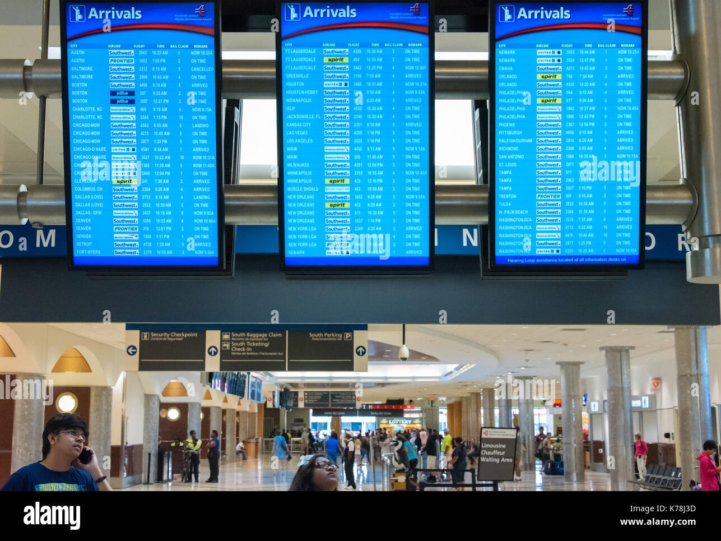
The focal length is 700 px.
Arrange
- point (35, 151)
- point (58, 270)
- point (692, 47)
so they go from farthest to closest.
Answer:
point (35, 151)
point (58, 270)
point (692, 47)

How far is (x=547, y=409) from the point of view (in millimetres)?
45828

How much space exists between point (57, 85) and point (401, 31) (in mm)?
1500

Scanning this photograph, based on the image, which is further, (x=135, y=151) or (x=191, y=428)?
(x=191, y=428)

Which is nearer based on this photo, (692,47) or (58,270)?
(692,47)

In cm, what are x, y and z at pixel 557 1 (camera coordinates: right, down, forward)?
(83, -114, 296)

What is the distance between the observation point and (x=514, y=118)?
3.05 metres

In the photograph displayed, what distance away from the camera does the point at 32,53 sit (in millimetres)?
5095

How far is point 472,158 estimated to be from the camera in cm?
677

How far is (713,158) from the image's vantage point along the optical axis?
2795 millimetres

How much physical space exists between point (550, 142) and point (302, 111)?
1.10 m

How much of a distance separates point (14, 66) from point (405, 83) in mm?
1645

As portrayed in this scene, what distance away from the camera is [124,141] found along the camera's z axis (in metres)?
3.08

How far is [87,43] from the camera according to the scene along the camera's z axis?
3.00 meters

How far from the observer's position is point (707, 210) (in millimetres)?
2820

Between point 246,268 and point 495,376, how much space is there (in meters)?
32.2

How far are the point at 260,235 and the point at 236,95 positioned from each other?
138 cm

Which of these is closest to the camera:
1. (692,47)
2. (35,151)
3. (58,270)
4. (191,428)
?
(692,47)

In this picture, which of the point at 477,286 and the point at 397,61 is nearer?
the point at 397,61

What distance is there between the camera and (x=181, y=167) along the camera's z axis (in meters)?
3.08

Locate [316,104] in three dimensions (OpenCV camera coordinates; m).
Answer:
(-0.19, -0.72, 3.03)

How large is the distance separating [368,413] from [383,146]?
58671mm

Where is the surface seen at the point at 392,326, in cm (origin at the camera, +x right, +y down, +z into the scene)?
(77, 133, 1655)
